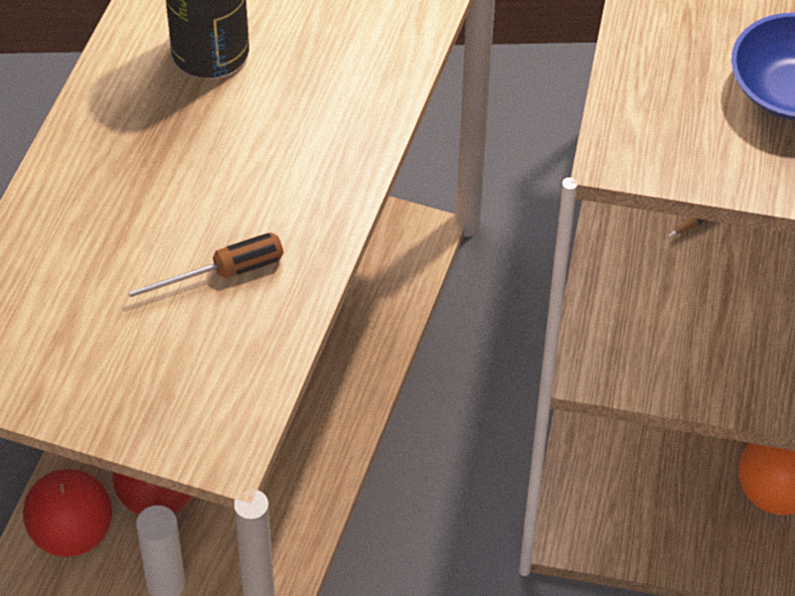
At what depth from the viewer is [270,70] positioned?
1.535 m

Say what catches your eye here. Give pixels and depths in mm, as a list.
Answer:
- screwdriver (231,260): 1422 mm

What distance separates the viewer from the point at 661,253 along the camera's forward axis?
60.24 inches

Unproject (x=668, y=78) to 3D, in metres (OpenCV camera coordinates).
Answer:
(0.158, -0.128, 1.325)

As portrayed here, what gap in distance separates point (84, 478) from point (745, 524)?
0.481 m

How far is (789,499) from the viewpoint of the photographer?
64.27 inches

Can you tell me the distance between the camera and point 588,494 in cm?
168.1

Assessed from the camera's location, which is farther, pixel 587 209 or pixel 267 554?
pixel 587 209

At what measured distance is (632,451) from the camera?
1702mm

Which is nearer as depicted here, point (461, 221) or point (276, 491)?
point (276, 491)

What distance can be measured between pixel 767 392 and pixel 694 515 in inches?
8.95

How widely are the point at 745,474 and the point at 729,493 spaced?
4.0cm

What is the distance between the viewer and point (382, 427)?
5.621ft

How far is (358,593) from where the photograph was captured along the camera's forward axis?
164.7 cm

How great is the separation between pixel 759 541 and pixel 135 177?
535 millimetres

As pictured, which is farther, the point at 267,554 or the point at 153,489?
the point at 153,489

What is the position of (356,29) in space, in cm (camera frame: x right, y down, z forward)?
(-2.8, -18.4, 155.6)

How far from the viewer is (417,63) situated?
1.539m
